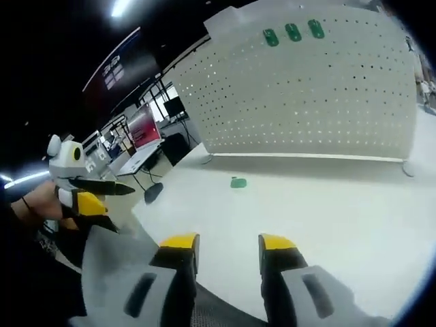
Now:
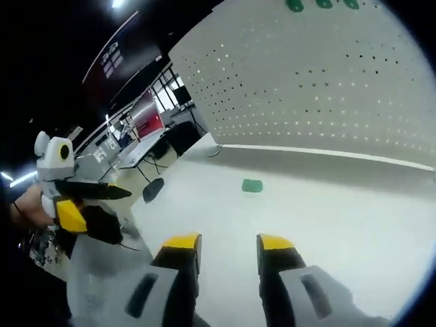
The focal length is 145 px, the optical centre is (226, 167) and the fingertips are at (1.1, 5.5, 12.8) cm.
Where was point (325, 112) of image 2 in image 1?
[304, 123]
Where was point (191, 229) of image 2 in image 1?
[189, 230]
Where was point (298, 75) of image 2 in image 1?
[279, 94]
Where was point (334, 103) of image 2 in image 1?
[311, 115]
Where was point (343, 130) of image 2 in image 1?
[319, 136]
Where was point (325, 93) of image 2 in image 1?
[302, 108]
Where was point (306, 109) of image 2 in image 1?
[288, 121]
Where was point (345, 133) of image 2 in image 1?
[321, 139]
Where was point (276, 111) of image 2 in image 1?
[261, 123]
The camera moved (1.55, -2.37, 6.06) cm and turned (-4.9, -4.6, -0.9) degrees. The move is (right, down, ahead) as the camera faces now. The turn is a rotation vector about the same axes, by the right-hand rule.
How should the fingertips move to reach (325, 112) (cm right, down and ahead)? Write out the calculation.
Same point in image 1: (304, 123)
Lens distortion: too large to triangulate
Depth by eye ≈ 20.8 cm
Right of the camera ≈ 18.4 cm
Down from the camera ≈ -10.4 cm
Offset = (right, down, depth) − fingertips = (18.4, -10.4, 20.8) − (1.1, 5.5, 12.8) = (17.3, -15.9, 8.0) cm
Between the fingers? no
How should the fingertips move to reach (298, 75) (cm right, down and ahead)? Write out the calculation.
Same point in image 1: (279, 94)
Lens distortion: too large to triangulate
Depth by eye ≈ 19.6 cm
Right of the camera ≈ 12.7 cm
Down from the camera ≈ -16.4 cm
Offset = (right, down, depth) − fingertips = (12.7, -16.4, 19.6) − (1.1, 5.5, 12.8) = (11.6, -21.9, 6.8) cm
Between the fingers? no
